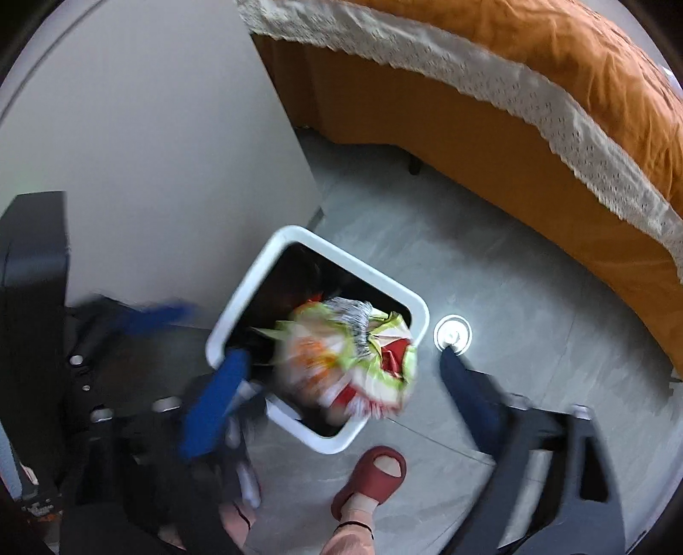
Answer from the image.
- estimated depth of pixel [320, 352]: 0.114m.
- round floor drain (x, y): [453, 335]
